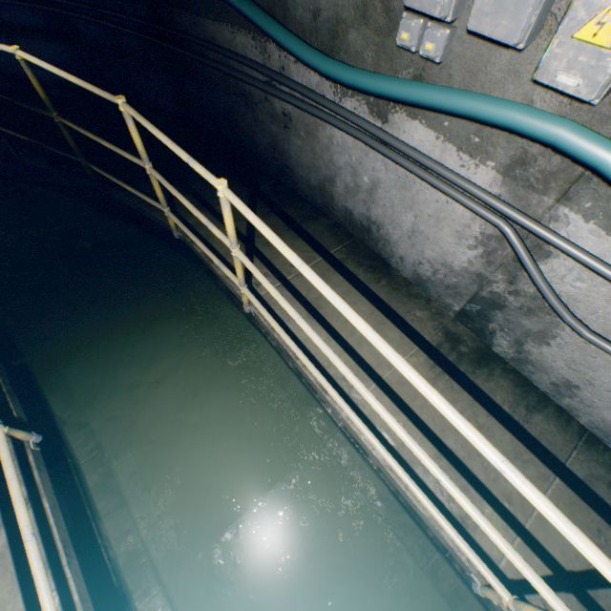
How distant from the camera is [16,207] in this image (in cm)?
468

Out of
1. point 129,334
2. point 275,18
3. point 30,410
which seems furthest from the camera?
point 129,334

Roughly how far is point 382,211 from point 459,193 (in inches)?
32.8

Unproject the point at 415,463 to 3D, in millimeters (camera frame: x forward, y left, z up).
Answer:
(2123, -766, -1098)

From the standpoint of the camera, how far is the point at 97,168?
327cm

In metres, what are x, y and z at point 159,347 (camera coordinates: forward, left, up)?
(3.56, 1.69, -0.48)

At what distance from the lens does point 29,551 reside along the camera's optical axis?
5.15ft

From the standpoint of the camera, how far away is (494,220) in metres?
1.94

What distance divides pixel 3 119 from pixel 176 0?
319cm

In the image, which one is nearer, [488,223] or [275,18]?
[488,223]

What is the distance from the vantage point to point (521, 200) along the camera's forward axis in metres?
1.83

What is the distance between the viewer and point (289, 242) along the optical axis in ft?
10.5

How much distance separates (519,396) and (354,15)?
9.78ft

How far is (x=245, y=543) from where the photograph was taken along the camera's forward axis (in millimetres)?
2623

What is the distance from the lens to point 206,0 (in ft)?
8.93

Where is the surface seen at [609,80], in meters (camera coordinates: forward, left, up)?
(1.21, -1.21, 0.89)

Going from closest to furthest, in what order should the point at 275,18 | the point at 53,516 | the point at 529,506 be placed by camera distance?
the point at 53,516, the point at 529,506, the point at 275,18

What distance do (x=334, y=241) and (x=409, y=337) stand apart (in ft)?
4.17

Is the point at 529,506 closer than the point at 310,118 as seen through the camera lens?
Yes

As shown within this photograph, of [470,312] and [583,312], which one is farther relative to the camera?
[470,312]

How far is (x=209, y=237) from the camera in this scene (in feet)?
10.4

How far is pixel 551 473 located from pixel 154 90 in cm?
569

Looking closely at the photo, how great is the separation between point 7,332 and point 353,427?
12.5 feet
